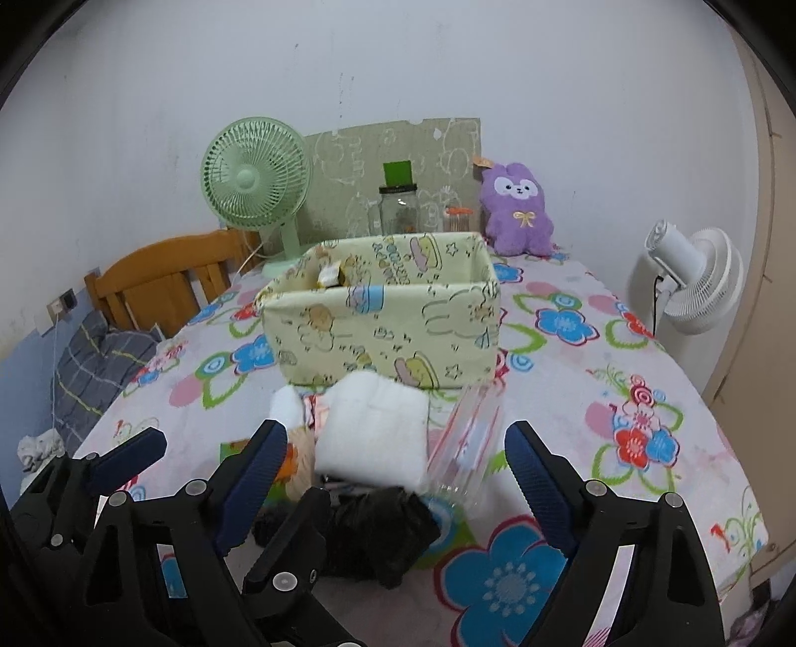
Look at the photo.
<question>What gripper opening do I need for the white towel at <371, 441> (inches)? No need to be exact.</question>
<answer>That'd be about 3 in.</answer>
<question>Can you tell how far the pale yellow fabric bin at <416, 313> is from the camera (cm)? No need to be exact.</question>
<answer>It's 22 cm away.</answer>
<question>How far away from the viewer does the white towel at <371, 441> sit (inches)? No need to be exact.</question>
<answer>The depth is 7 in.</answer>
